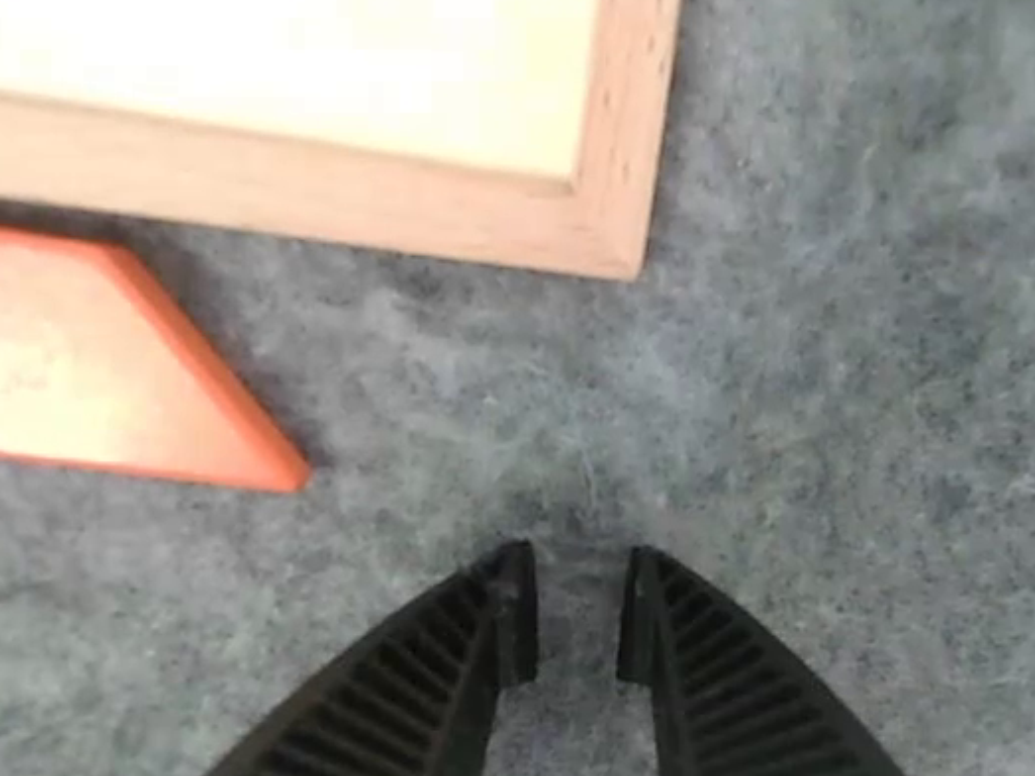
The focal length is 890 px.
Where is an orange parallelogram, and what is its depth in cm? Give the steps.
Position in the image: (86, 371)
Endpoints: (117, 470), (144, 265)
Size in the image = sqrt((144 - 117)**2 + (470 - 265)**2) = 207 px
Physical size ~ 2.4 cm
Distance from the camera = focal length * physical size / size in the image = 890 * 2.4 / 207 = 10.3 cm
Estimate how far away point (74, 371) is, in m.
0.102
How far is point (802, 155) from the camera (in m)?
0.118
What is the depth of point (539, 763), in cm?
12.6
